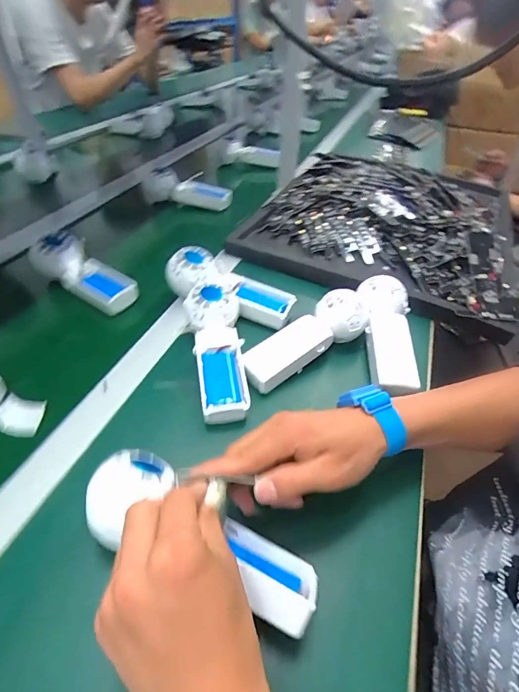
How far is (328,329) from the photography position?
436 millimetres

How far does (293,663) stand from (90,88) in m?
1.70

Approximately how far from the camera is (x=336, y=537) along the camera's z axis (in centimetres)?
30.9

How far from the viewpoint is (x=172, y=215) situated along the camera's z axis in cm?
72.4

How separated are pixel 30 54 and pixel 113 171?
45.6 cm

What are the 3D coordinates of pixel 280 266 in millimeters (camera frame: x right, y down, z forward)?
(32, -122, 569)

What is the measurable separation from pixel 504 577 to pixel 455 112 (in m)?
1.61

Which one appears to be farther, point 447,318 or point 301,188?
point 301,188

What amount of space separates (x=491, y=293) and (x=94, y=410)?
0.53m

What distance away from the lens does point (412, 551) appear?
31.0 centimetres

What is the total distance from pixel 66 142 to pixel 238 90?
0.93 meters

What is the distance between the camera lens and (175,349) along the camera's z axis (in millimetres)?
406

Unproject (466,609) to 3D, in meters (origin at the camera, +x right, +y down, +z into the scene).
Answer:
(0.158, 0.201, 0.286)

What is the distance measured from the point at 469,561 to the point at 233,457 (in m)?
0.22

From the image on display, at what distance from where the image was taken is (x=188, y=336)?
40.8 cm

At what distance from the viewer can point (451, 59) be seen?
1.83m

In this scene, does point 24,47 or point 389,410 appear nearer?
point 389,410

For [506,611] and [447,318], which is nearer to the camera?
[506,611]

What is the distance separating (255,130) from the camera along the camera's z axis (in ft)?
3.86

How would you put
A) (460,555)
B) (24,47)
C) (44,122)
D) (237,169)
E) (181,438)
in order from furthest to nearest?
(44,122)
(24,47)
(237,169)
(181,438)
(460,555)

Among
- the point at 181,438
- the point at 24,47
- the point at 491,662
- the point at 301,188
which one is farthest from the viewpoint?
the point at 24,47

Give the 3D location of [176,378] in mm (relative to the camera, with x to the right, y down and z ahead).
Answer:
(-91, 36, 409)

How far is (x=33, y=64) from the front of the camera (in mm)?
1216
